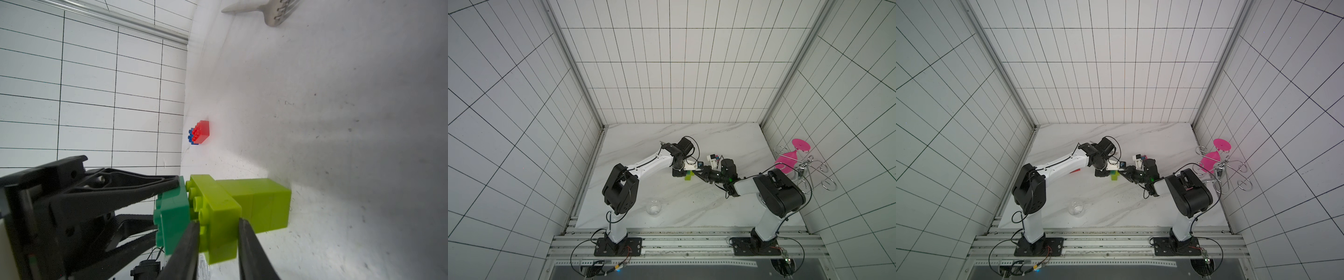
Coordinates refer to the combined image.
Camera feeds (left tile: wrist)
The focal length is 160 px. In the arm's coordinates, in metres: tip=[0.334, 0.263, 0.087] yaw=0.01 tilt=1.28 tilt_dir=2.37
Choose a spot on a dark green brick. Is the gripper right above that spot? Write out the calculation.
Dark green brick: at (172, 213)
Spot straight below the gripper: (219, 229)
Gap right in the image ≈ -0.020 m
Gap up in the image ≈ 0.007 m
Image right, in the arm's axes = (cos(yaw), sin(yaw)) = (cos(0.01), sin(0.01)) = (1.000, 0.010)
Image up, in the arm's axes = (-sin(yaw), cos(yaw)) = (-0.010, 1.000)
Move = gap right × image right + gap up × image up = -0.020 × (1.000, 0.010) + 0.007 × (-0.010, 1.000) = (-0.020, 0.007) m
Target = tip + move = (0.334, 0.263) + (-0.020, 0.007) = (0.314, 0.270) m
Distance to move = √((-0.020)² + 0.007²) = 0.021 m
Lined up (within 0.02 m)? 0.021 ≥ 0.02, so no
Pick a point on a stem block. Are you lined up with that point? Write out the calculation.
Stem block: at (263, 203)
Spot straight below the gripper: (219, 229)
Gap right in the image ≈ -0.011 m, ignoring height (the point only appears right of the landing spot because of the viewpoint)
Gap up in the image ≈ 0.012 m
Image right, in the arm's axes = (cos(yaw), sin(yaw)) = (cos(0.01), sin(0.01)) = (1.000, 0.010)
Image up, in the arm's axes = (-sin(yaw), cos(yaw)) = (-0.010, 1.000)
Move = gap right × image right + gap up × image up = -0.011 × (1.000, 0.010) + 0.012 × (-0.010, 1.000) = (-0.011, 0.012) m
Target = tip + move = (0.334, 0.263) + (-0.011, 0.012) = (0.323, 0.275) m
Distance to move = √((-0.011)² + 0.012²) = 0.016 m
Lined up (within 0.02 m)? 0.016 < 0.02, so yes
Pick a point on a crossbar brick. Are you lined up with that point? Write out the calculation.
Crossbar brick: at (219, 217)
Spot straight below the gripper: (219, 229)
Gap right in the image ≈ 0.007 m
Gap up in the image ≈ 0.008 m
Image right, in the arm's axes = (cos(yaw), sin(yaw)) = (cos(0.01), sin(0.01)) = (1.000, 0.010)
Image up, in the arm's axes = (-sin(yaw), cos(yaw)) = (-0.010, 1.000)
Move = gap right × image right + gap up × image up = 0.007 × (1.000, 0.010) + 0.008 × (-0.010, 1.000) = (0.007, 0.008) m
Target = tip + move = (0.334, 0.263) + (0.007, 0.008) = (0.341, 0.271) m
Distance to move = √(0.007² + 0.008²) = 0.011 m
Lined up (within 0.02 m)? 0.011 < 0.02, so yes
